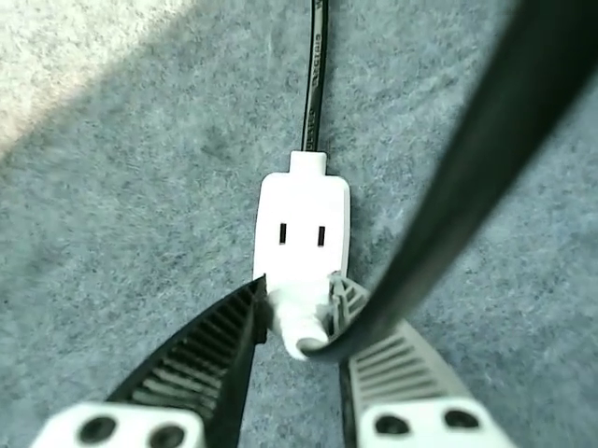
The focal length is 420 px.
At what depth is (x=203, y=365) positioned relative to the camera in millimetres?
90

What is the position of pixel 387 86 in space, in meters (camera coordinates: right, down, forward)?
(0.025, -0.039, 0.120)

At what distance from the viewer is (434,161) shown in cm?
12.2

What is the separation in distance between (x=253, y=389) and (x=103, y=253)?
0.067 m

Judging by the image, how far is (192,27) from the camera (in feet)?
0.396

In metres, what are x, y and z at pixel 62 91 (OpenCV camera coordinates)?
(-0.071, -0.040, 0.127)

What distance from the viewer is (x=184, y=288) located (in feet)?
0.451

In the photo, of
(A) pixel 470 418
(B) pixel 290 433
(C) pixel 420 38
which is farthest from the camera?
(B) pixel 290 433

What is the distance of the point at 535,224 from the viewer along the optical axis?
0.123m

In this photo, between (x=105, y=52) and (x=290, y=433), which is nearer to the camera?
(x=105, y=52)

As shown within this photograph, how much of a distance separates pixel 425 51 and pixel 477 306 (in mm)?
77

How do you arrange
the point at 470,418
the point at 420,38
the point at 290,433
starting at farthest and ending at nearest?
the point at 290,433 → the point at 420,38 → the point at 470,418

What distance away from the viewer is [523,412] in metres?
0.137

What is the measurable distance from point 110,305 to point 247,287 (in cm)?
5.5

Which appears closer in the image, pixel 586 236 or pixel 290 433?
pixel 586 236

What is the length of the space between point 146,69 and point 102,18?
0.74 inches

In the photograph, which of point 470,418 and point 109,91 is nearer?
point 470,418

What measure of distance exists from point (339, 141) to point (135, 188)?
6.5cm

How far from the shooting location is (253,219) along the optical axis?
131mm

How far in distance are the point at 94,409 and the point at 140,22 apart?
102 mm

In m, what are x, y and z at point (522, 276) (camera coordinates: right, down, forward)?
(0.067, 0.016, 0.126)

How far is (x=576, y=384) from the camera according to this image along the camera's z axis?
0.133m

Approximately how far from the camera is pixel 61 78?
4.99 inches
